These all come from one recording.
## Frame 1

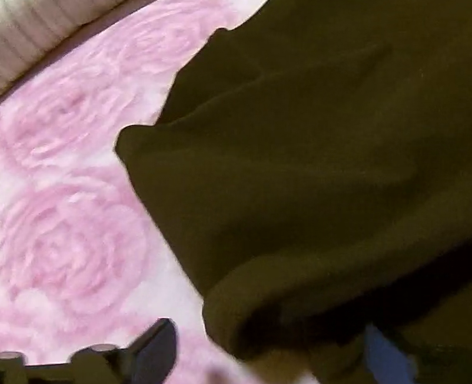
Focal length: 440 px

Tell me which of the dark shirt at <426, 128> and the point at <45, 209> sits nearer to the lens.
the dark shirt at <426, 128>

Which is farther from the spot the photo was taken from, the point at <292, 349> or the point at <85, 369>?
the point at <292, 349>

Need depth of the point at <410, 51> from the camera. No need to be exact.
9 inches

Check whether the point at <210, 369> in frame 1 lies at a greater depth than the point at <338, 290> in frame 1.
yes

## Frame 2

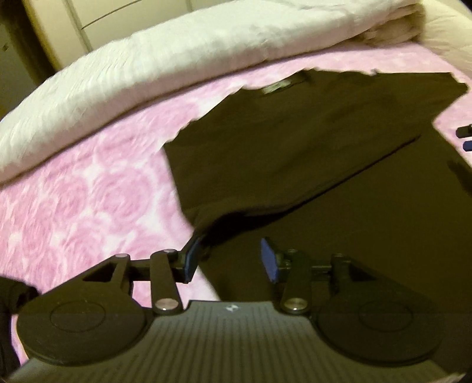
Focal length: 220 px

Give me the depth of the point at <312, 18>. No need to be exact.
17 inches

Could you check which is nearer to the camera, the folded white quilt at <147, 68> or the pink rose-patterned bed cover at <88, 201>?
the pink rose-patterned bed cover

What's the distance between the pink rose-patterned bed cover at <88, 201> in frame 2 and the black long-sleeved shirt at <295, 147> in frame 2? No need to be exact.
14 inches

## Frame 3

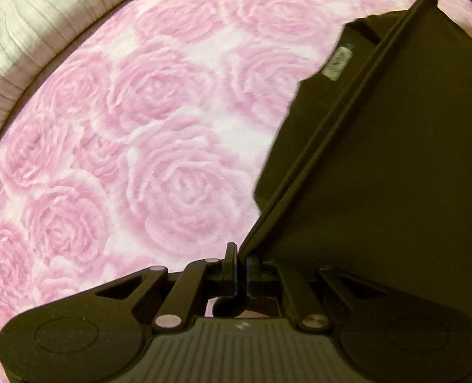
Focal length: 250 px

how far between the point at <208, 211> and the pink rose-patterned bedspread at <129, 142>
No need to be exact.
4 inches

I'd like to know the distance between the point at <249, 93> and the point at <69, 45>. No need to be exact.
12 inches

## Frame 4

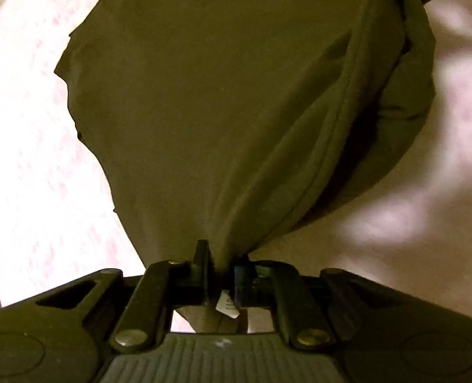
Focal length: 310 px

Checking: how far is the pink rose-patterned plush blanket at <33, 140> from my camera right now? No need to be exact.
18 inches

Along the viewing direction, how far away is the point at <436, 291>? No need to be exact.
7 inches

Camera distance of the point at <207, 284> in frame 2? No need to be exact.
9 inches

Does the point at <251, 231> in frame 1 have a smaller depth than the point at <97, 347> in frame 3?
no

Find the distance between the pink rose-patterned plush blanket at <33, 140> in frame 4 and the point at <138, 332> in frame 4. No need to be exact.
21 inches

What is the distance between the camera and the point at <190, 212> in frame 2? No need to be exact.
11 inches

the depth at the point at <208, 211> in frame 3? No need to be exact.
9 inches

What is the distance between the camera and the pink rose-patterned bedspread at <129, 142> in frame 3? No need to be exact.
9 inches

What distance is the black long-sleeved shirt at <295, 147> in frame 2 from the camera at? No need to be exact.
12 inches

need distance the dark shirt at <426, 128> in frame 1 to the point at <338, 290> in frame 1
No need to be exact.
3 inches

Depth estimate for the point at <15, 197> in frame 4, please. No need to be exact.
18 inches

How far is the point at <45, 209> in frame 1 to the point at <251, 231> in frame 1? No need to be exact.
7 inches

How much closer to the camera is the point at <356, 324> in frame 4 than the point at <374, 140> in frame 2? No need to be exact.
9 inches

